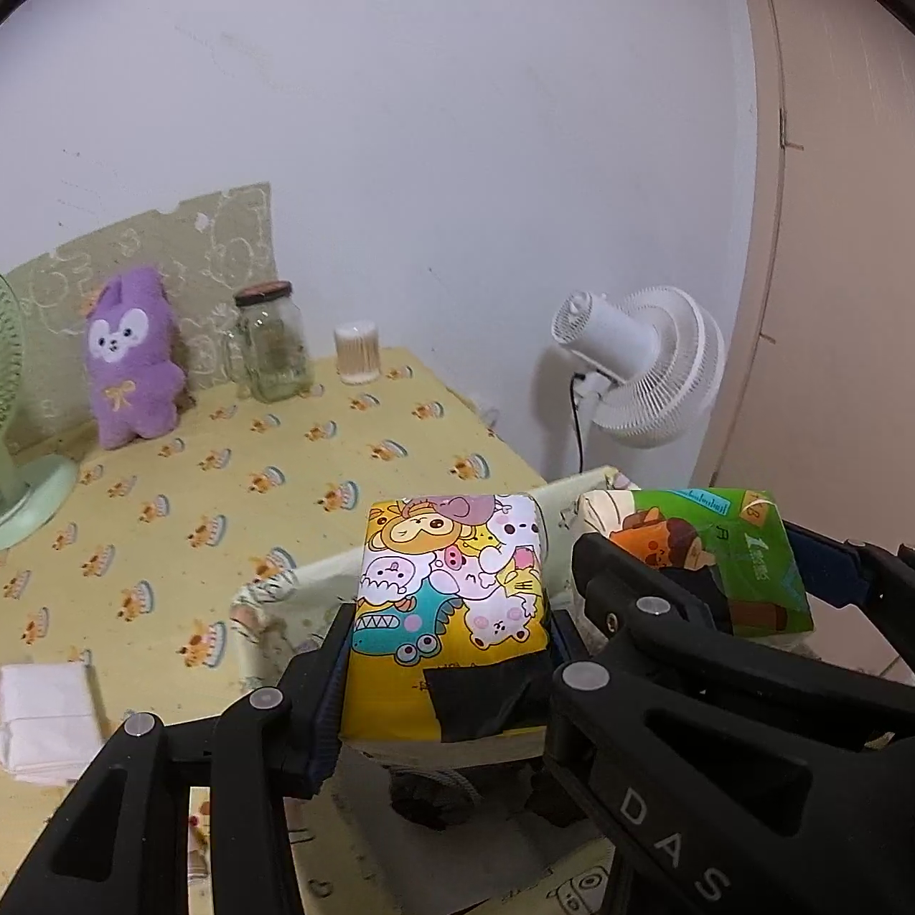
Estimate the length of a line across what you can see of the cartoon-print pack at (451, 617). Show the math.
True size ≈ 4.6 cm
Opposite edges: (355, 617), (544, 617)
Size in pixels = 544 − 355 = 189 px
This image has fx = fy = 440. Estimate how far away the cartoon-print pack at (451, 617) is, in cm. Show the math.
Distance = focal length × true size ÷ size in pixels = 440 × 4.6 ÷ 189 = 10.7 cm
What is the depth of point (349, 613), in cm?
10.7
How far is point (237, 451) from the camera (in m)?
0.425
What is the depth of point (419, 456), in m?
0.407
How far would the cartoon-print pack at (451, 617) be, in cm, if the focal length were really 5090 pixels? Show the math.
Distance = focal length × true size ÷ size in pixels = 5090 × 4.6 ÷ 189 = 123.9 cm
